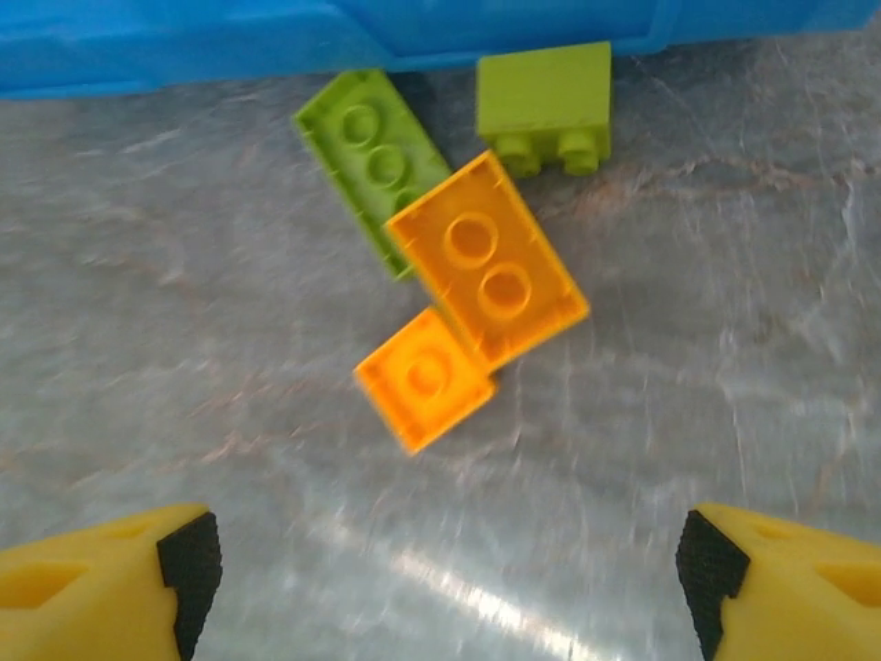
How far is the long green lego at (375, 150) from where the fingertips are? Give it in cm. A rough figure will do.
Around 11 cm to the long green lego at (375, 150).

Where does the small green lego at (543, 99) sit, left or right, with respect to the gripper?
My answer: right.

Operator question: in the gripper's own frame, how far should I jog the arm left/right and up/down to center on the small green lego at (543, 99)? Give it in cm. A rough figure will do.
To center the small green lego at (543, 99) on the tool axis, the gripper moves 2 cm to the right and 6 cm up.

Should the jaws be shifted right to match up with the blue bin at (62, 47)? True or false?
False.

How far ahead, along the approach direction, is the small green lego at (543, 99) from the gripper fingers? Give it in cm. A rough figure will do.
Something like 7 cm.

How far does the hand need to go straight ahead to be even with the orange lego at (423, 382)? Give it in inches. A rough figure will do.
I'd say 3 in.

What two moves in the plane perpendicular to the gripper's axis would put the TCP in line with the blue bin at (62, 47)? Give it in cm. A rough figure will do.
Aligning the claw with the blue bin at (62, 47) in gripper coordinates takes 11 cm to the left and 8 cm up.

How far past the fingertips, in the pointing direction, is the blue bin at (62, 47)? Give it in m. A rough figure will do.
Estimated 0.10 m.

